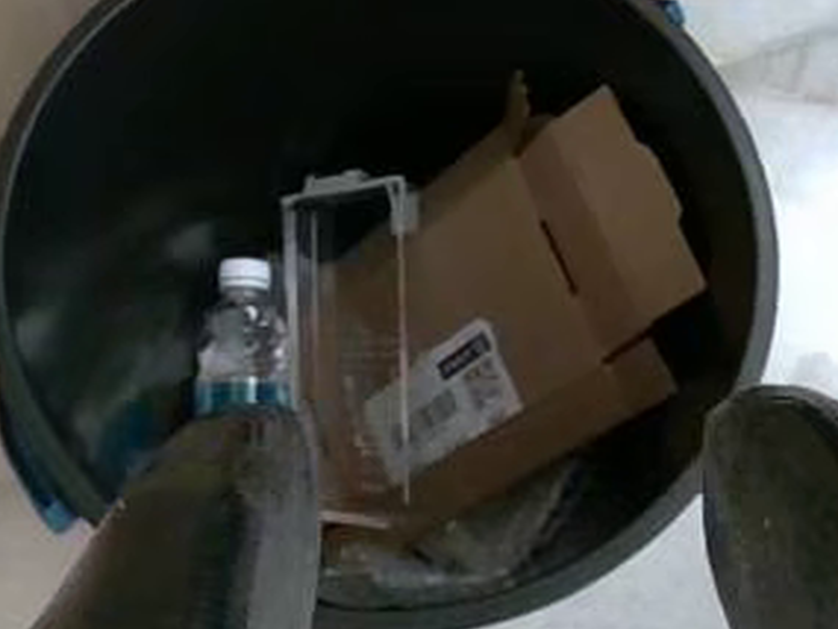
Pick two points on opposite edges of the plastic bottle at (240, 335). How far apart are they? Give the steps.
True span ≈ 4.3 cm
Opposite edges: (203, 337), (282, 333)
Span in the image = sqrt((282 - 203)^2 + (337 - 333)^2) = 79 px
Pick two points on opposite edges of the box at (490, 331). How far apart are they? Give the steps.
True span ≈ 14.0 cm
Opposite edges: (421, 209), (560, 454)
Span in the image = sqrt((560 - 421)^2 + (454 - 209)^2) = 282 px
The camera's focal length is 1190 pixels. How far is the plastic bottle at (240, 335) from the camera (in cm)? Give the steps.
Depth = focal length * true span / span in the image = 1190 * 4.3 / 79 = 64.8 cm
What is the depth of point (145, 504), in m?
0.076
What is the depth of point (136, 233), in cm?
57.7
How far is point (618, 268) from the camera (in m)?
0.507
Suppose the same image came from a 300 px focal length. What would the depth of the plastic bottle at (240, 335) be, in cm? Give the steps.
Depth = focal length * true span / span in the image = 300 * 4.3 / 79 = 16.3 cm
